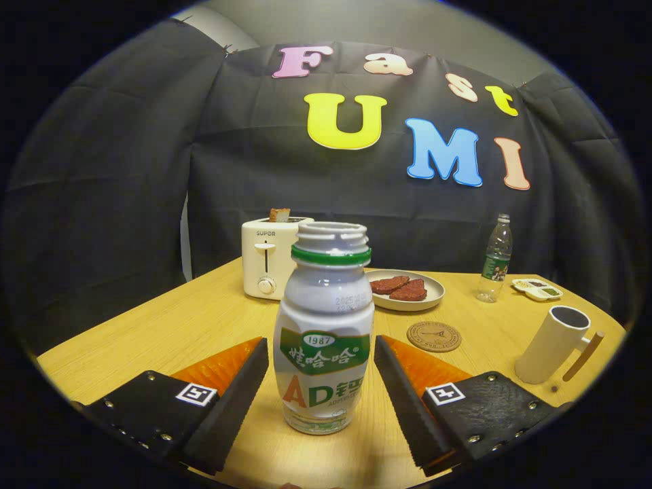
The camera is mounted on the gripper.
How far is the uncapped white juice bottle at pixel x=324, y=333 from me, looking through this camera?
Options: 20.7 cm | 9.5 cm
9.5 cm
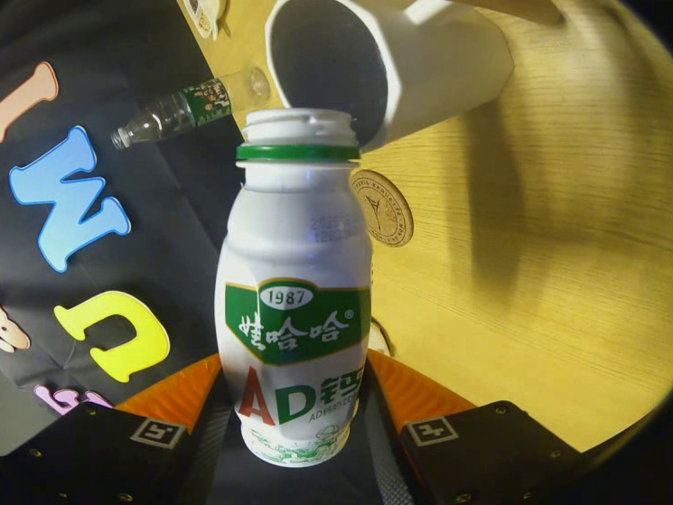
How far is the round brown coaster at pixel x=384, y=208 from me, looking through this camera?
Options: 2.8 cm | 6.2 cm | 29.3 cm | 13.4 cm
29.3 cm
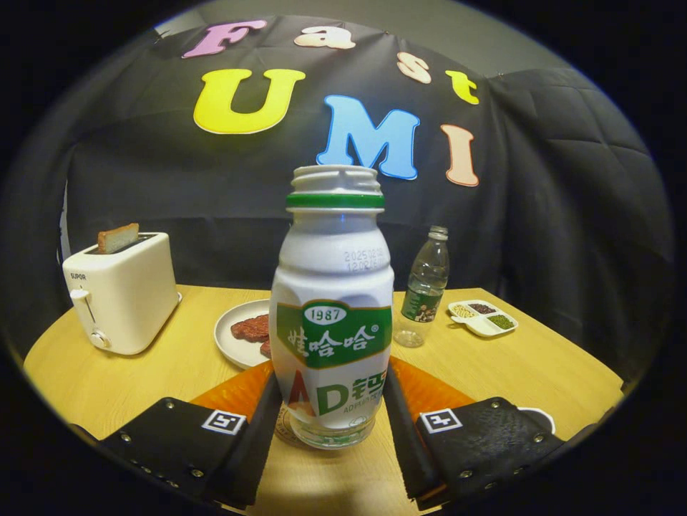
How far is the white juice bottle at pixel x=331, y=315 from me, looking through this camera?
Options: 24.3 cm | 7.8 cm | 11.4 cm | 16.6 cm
7.8 cm
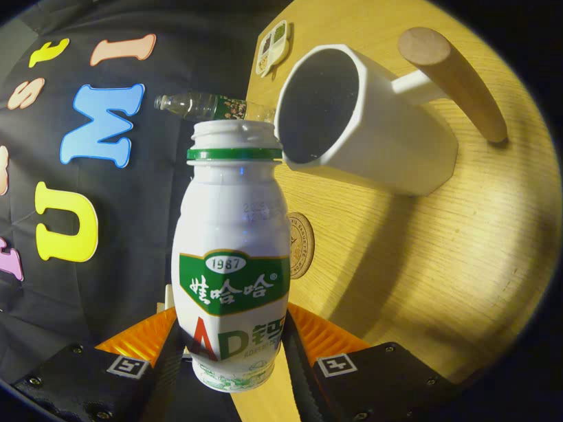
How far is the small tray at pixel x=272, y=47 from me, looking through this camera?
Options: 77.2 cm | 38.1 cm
38.1 cm
